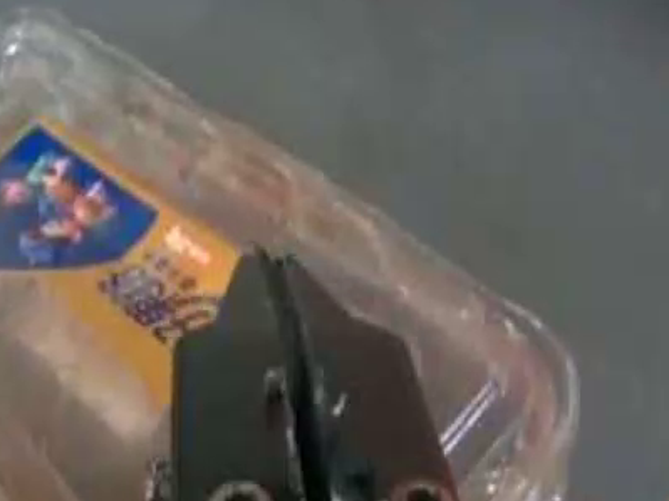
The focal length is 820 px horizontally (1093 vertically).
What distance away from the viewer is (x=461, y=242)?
0.243 meters

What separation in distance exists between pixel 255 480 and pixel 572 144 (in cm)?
20.2

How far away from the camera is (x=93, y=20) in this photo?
345 mm

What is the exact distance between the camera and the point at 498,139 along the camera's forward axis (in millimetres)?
278

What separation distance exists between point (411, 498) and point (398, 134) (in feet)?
0.641

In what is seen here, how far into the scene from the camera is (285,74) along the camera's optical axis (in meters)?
0.311

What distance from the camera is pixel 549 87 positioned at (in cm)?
29.7

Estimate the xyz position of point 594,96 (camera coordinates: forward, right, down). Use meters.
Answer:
(0.293, 0.085, -0.038)

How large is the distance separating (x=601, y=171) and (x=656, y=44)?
70 millimetres

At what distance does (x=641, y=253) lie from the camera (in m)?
0.239

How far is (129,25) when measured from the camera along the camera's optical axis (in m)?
0.342

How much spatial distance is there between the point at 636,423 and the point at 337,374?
4.33 inches

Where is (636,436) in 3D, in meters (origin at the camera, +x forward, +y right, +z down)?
(0.197, 0.067, 0.032)

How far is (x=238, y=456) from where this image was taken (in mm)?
100

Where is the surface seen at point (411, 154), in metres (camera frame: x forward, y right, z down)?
(0.273, 0.023, -0.023)

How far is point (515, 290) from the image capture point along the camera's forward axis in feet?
0.754
